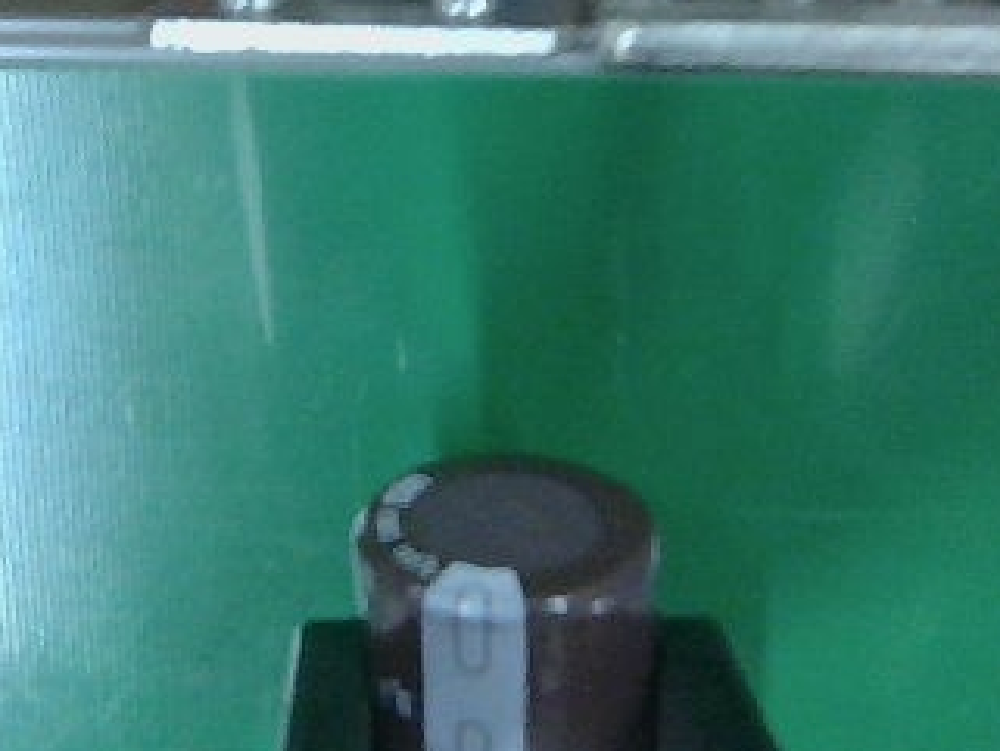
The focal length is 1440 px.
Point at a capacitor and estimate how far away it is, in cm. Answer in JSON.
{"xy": [506, 565], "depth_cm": 13.7}
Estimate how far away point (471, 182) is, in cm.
16.2
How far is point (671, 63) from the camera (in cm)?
15.5
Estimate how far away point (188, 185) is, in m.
0.164
